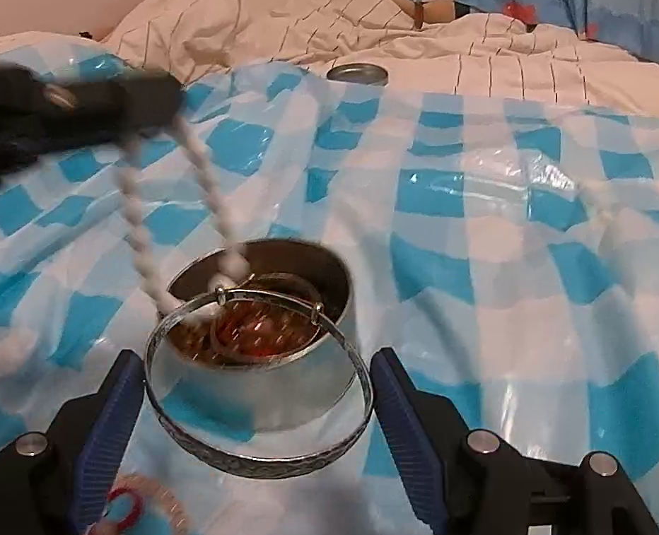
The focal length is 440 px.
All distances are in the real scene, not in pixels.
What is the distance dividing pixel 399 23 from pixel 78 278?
2.808ft

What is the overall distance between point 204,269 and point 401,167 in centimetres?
20.9

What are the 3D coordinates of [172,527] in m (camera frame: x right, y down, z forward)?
(-0.060, 0.110, 0.150)

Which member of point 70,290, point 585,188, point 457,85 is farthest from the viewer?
point 457,85

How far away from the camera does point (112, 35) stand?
683 mm

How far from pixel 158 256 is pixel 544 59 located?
721 millimetres

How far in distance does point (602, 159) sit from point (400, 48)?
18.92 inches

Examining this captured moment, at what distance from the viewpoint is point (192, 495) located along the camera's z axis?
0.539ft

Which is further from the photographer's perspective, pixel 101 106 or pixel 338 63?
pixel 338 63

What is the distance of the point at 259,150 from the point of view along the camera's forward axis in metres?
0.374

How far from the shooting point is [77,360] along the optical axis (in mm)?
220

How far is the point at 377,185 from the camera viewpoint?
35.5cm

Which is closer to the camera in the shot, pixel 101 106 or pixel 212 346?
pixel 101 106

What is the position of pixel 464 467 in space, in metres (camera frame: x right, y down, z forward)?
(0.028, 0.040, 0.078)

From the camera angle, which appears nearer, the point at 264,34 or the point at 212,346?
the point at 212,346

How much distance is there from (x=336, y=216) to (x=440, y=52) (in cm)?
56.8

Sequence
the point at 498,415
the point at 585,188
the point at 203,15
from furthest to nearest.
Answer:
1. the point at 203,15
2. the point at 585,188
3. the point at 498,415

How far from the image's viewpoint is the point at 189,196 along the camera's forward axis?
13.25 inches

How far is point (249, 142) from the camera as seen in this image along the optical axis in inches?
14.78

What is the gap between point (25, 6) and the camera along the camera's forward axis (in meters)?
0.601

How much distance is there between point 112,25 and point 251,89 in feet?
2.078

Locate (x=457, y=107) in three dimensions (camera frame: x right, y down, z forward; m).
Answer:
(0.175, -0.207, 0.534)

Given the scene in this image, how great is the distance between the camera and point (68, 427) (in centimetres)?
7.7
